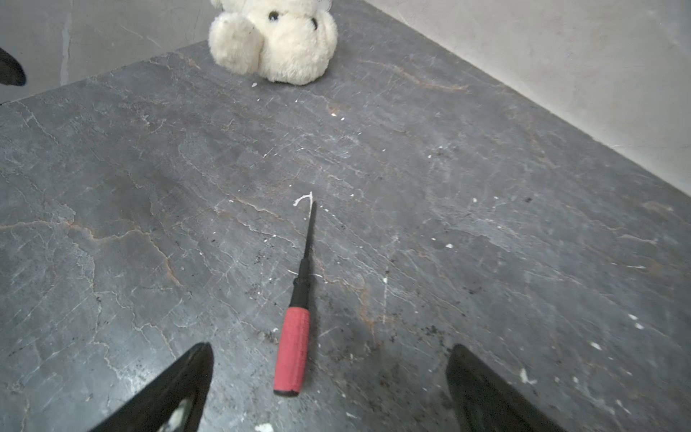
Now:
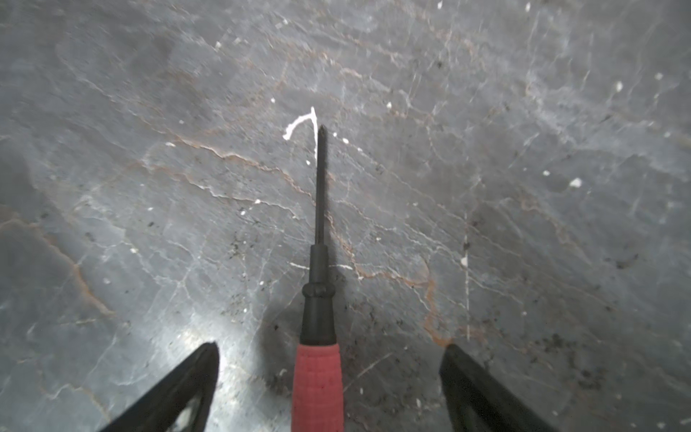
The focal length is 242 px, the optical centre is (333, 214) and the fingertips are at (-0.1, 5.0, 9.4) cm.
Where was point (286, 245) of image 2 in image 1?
[287, 260]
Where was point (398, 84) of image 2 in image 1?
[358, 185]
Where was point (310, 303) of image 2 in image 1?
[297, 287]
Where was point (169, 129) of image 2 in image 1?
[231, 193]
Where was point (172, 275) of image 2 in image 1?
[220, 269]
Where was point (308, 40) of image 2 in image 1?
[313, 158]
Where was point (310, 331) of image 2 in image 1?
[294, 301]
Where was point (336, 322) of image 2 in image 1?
[309, 302]
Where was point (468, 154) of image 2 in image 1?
[392, 224]
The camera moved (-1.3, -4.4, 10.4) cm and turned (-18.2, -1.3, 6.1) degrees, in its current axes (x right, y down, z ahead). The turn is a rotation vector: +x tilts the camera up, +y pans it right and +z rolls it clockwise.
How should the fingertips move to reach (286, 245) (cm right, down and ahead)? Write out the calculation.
In image 1: (287, 260)
Lens distortion: small
Corrected for the turn = (287, 260) rotated by (18.2, 1.3, -6.1) degrees = (294, 187)
Disparity in y = 187 − 245 = -58 px
Pixels from centre = 187 − 214 = -27 px
Depth = (focal length × move down − pixels from centre × move ahead) / disparity = (242 × (-4.4) − (-27) × 10.4) / (-58) = (-1064.8 − (-280.8)) / (-58) = -784 / (-58) = 13.5 cm
Right of the camera = (x − centre x) × depth / focal length = (286 − 333) × 13.5 / 242 = -2.6 cm
Down from the camera = (y − centre y) × depth / focal length = (245 − 214) × 13.5 / 242 = 1.7 cm
Offset = (right, down, depth) − fingertips = (-2.6, 1.7, 13.5) − (-0.1, 5.0, 9.4) = (-2.5, -3.3, 4.1) cm
Is that point where the fingertips would close? no
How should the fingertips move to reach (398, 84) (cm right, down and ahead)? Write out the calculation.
In image 1: (358, 185)
Lens distortion: small
Corrected for the turn = (358, 185) rotated by (18.2, 1.3, -6.1) degrees = (358, 98)
Disparity in x = 358 − 398 = -40 px
Pixels from centre = 358 − 333 = 25 px
Depth = (focal length × move right − pixels from centre × move ahead) / disparity = (242 × (-1.3) − 25 × 10.4) / (-40) = (-314.6 − 260) / (-40) = -574.6 / (-40) = 14.4 cm
Right of the camera ≈ 3.9 cm
Down from the camera ≈ -7.3 cm
Offset = (right, down, depth) − fingertips = (3.9, -7.3, 14.4) − (-0.1, 5.0, 9.4) = (4.0, -12.3, 5.0) cm
Is that point where the fingertips would close? no
